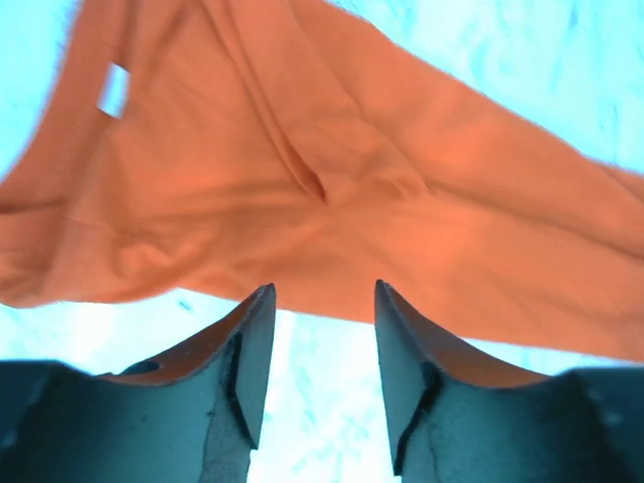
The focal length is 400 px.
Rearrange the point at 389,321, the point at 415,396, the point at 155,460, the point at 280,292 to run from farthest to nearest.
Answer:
the point at 280,292 > the point at 389,321 > the point at 415,396 > the point at 155,460

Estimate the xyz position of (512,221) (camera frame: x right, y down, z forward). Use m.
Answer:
(0.151, -0.017, 0.320)

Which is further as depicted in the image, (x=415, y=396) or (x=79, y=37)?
(x=79, y=37)

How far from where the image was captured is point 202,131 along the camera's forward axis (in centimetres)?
23.8

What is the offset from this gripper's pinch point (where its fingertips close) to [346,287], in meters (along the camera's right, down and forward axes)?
(0.016, 0.014, 0.138)

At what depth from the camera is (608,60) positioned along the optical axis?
32.3 cm

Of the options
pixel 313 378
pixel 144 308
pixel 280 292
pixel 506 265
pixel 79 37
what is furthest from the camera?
pixel 506 265

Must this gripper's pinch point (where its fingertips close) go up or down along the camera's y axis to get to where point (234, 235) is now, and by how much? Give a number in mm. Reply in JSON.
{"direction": "up", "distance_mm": 23}

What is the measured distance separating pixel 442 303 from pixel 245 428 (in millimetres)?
248

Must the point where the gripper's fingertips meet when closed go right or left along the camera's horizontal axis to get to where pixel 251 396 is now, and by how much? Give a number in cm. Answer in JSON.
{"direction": "left", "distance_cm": 1.8}

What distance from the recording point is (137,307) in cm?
24.5

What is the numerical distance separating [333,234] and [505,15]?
0.672 ft

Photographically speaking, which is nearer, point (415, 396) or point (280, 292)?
point (415, 396)

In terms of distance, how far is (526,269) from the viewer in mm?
335

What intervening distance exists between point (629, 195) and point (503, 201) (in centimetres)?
12.9

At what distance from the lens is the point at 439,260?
1.008 feet

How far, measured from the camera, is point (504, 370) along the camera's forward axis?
7.3 cm

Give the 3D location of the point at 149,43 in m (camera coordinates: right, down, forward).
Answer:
(-0.100, -0.112, 0.220)

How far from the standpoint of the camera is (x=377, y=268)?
11.51 inches

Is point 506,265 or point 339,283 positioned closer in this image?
point 339,283

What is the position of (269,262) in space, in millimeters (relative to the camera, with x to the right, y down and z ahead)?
(-39, 13, 266)

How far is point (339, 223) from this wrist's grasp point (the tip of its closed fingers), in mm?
132

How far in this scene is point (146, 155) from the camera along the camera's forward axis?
0.230 meters

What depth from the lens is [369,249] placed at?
0.288 meters

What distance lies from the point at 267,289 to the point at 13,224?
173 mm

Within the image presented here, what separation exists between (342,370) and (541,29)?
30.1 cm

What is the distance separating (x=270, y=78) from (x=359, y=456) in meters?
0.294
